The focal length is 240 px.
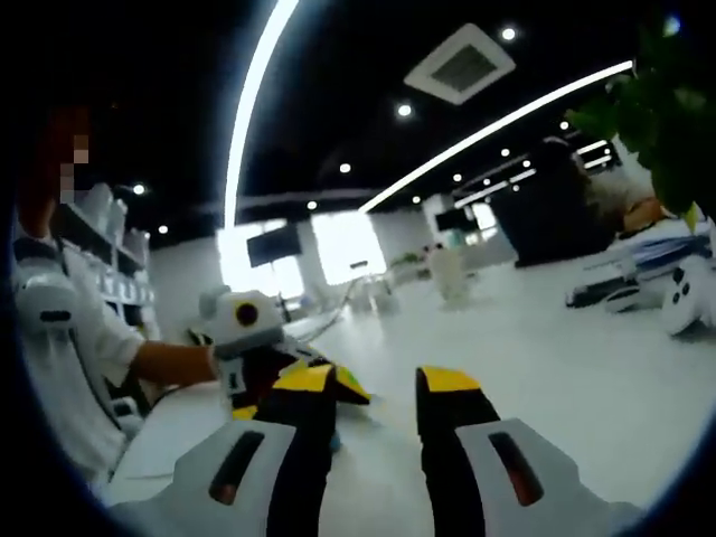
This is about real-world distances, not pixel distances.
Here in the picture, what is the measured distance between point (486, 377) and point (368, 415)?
0.364ft

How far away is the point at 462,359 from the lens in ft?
0.78

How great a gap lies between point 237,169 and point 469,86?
313.8 cm

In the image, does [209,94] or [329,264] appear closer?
[209,94]

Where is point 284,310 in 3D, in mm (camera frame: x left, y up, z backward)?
(864, -492, -2209)

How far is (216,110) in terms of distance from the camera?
1786 millimetres

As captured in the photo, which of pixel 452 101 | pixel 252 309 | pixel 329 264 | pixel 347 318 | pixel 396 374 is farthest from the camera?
pixel 329 264

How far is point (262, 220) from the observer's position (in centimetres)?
476.1

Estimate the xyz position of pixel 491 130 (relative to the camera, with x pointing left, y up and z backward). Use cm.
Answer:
(-217.3, 237.4, -346.3)

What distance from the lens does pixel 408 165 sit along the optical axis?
4795mm

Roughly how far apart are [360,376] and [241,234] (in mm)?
5034

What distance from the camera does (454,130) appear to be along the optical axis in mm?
3641

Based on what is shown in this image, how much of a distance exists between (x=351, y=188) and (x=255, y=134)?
113.54 inches

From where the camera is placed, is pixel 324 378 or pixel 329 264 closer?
pixel 324 378

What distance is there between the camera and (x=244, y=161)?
299.2 cm

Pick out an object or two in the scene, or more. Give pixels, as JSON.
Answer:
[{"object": "white shirt", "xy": [60, 347]}]

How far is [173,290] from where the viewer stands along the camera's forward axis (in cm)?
336.4

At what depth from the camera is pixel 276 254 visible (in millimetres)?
2332
